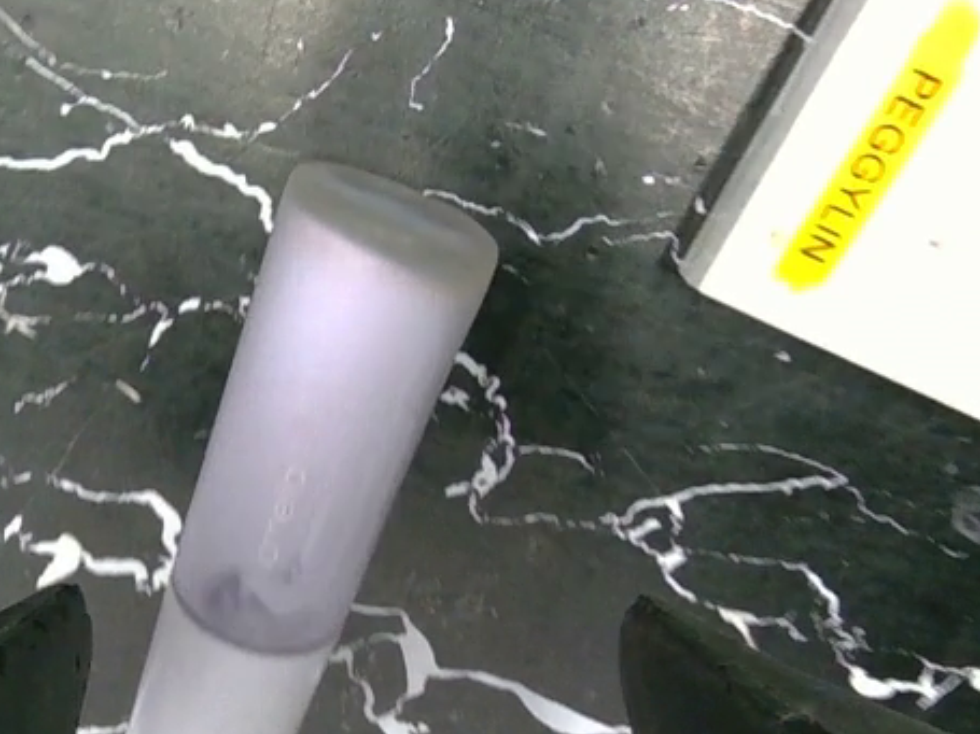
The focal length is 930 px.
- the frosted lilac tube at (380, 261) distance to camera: 12.1 cm
